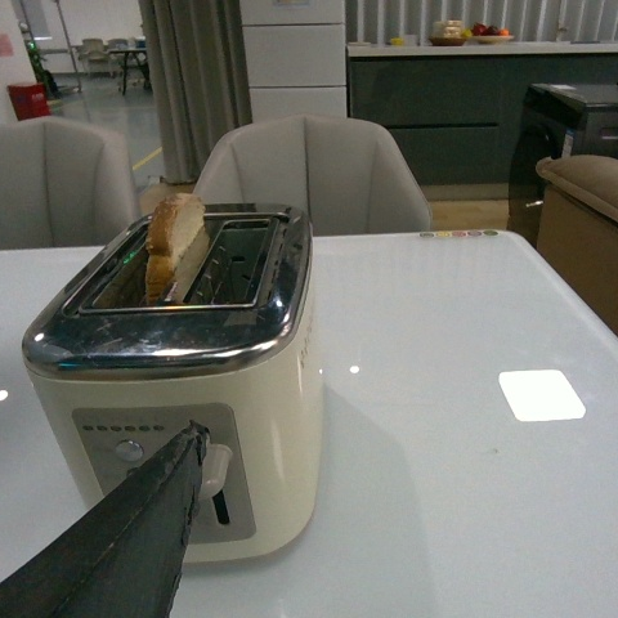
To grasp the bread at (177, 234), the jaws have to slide left.
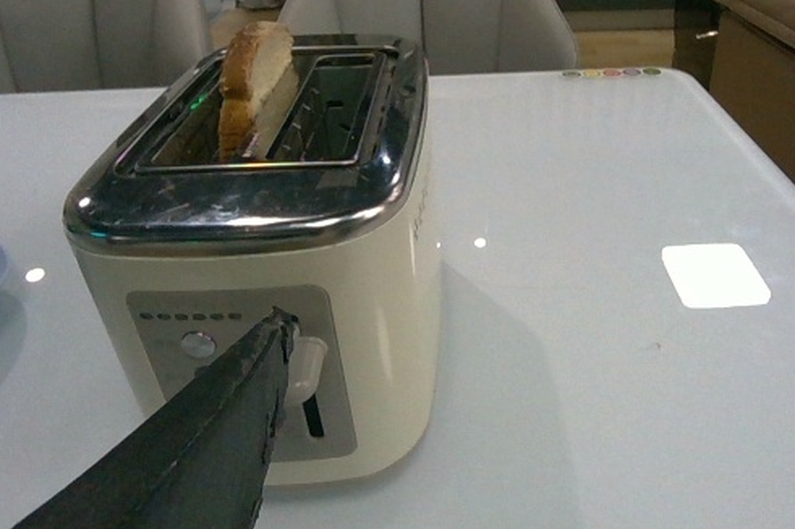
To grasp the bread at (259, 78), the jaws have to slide left.
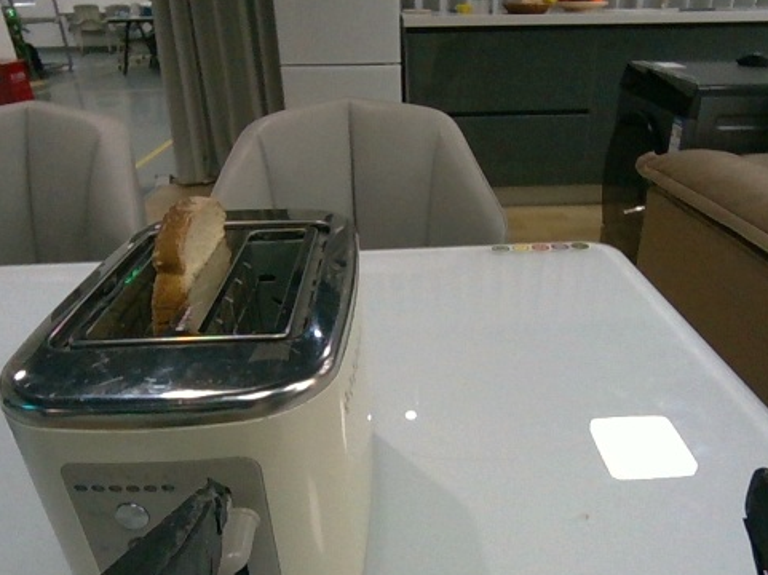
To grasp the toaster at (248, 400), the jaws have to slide left.
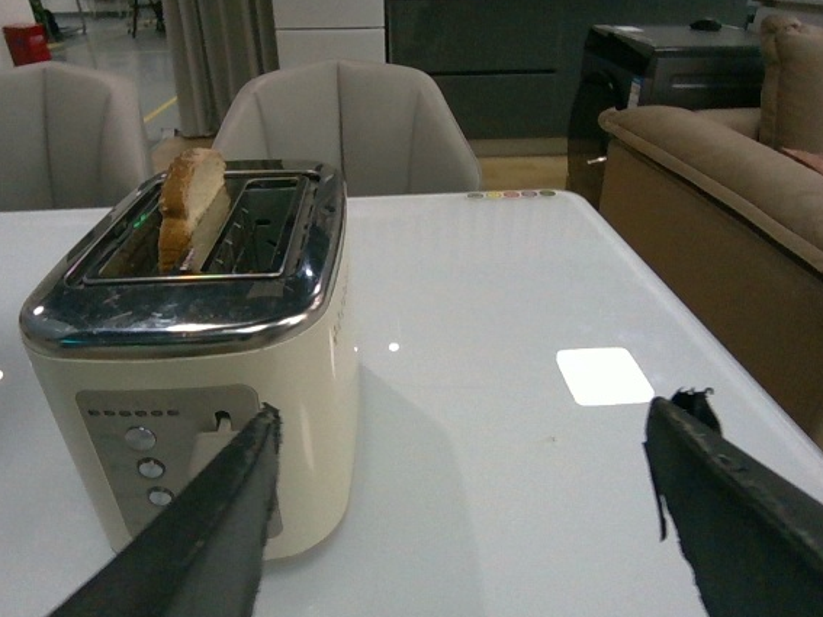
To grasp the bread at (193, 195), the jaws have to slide left.
